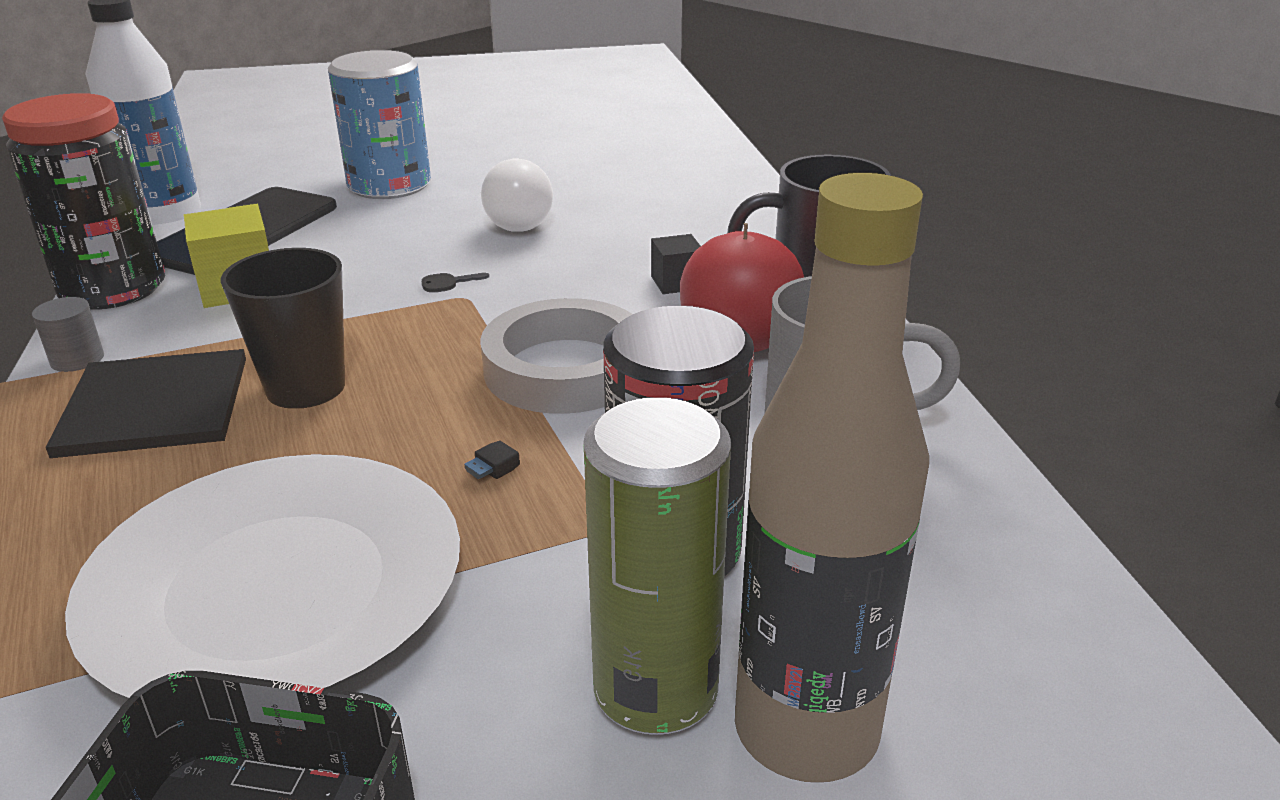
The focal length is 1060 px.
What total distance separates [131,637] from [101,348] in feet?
0.962

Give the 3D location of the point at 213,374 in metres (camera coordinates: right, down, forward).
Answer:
(-0.265, -0.016, 0.656)

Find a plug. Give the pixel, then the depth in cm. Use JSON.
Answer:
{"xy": [493, 461], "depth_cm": 57.3}

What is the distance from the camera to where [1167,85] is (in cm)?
338.6

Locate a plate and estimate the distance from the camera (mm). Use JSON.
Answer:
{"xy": [265, 575], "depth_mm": 506}

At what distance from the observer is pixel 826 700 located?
386 mm

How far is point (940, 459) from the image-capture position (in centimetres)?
59.1

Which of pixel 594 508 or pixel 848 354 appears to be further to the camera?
pixel 594 508

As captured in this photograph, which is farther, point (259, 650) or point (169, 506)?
point (169, 506)

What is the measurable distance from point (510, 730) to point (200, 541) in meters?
0.200

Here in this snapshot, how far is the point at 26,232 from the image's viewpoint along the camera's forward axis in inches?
98.42

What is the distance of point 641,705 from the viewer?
418 mm

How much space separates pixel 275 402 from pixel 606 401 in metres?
0.266

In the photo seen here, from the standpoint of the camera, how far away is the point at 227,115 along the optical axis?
1118 millimetres

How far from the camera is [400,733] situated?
0.373m

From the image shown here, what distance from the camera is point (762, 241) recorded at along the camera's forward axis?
0.662 metres

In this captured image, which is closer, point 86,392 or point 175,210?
point 86,392

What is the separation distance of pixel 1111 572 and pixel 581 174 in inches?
23.97

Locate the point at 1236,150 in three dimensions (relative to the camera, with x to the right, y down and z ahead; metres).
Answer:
(1.659, -0.694, 2.939)
